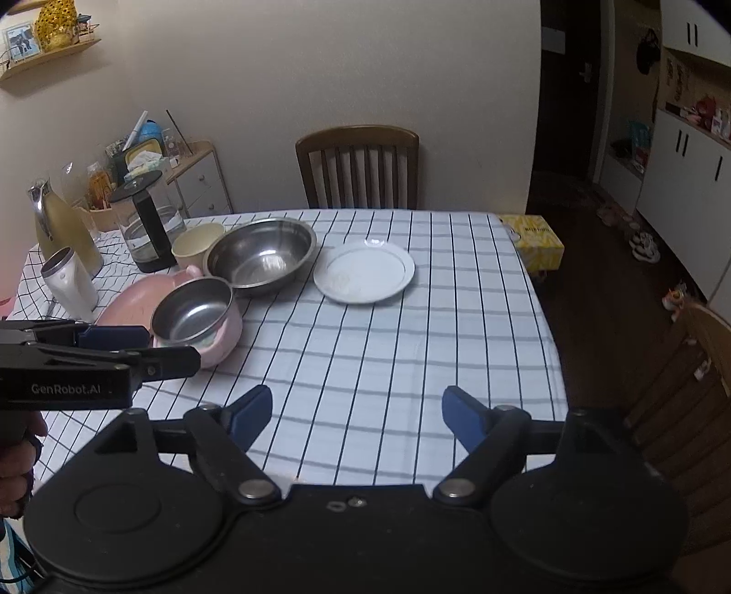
I want to know how far the white plate at (364,273) is from the camera. No need to be exact.
0.53m

From the viewpoint of this shot, is the spot at (449,167) under 0.6m away?
Nope

Tell me how far into the scene the spot at (395,225) sits, measured from the camera. No need to be exact.
0.63m

From this vantage point, how far off is the spot at (138,432)? No need to be exact.
0.07m

How far are the spot at (261,229) and the white plate at (364,273) from each other? No need to be exact.
0.21m

How far does the spot at (261,229) lie from the point of view of this shot? No need to be exact.
0.58m

